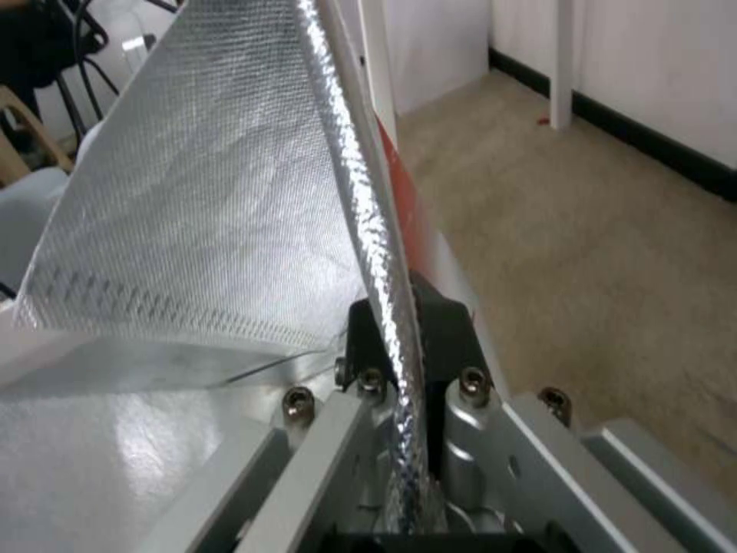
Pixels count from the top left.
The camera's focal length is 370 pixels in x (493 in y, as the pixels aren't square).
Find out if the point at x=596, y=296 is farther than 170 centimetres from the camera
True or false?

False.

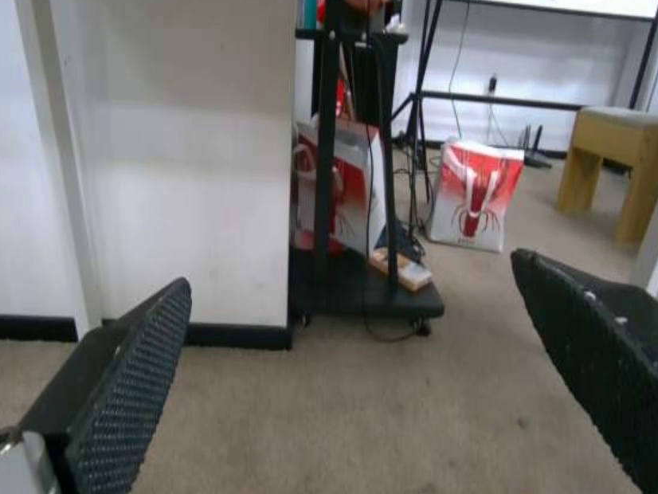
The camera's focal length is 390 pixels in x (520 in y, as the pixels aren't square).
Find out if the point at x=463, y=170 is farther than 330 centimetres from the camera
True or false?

False.

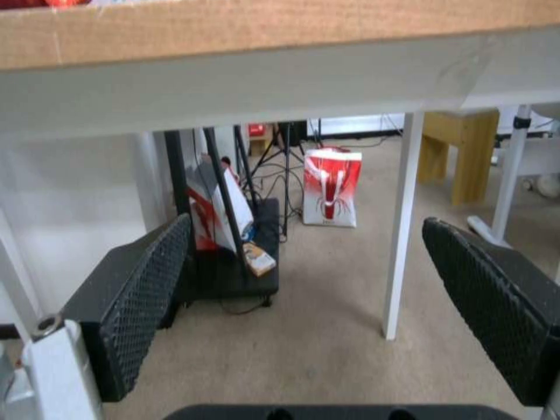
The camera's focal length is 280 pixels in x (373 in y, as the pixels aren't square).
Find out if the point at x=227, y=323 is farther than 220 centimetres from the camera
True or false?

False.

